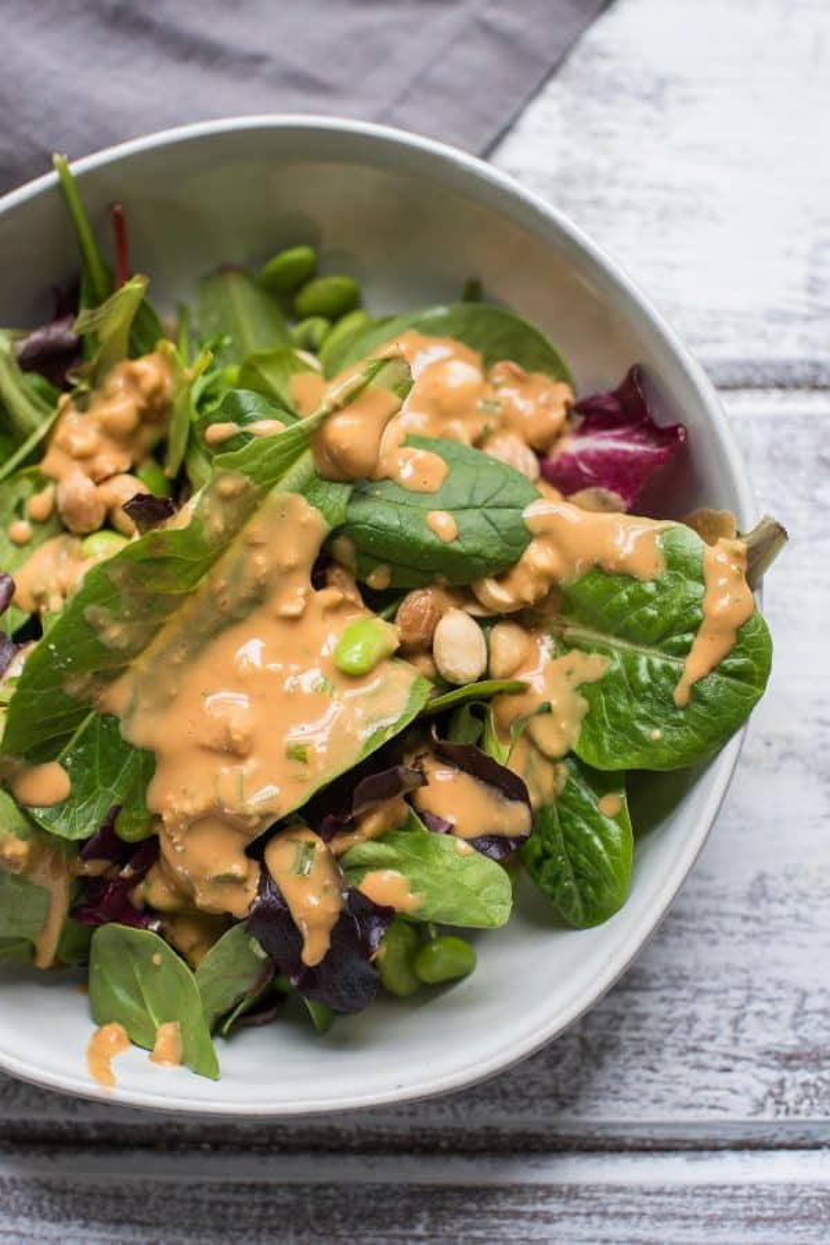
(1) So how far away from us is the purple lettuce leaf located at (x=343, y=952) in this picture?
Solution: 36.5 centimetres
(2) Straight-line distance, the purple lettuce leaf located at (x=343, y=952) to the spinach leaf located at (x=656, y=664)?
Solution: 8.3 centimetres
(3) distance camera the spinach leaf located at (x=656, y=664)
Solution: 36.6 centimetres
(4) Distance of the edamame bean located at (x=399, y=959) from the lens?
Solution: 38.6 centimetres
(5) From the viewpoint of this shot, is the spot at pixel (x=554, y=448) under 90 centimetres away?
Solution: Yes
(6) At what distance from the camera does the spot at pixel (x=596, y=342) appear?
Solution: 40.3 centimetres
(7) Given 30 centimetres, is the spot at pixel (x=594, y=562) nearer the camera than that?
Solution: No
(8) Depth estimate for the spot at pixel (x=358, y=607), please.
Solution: 37.0 centimetres
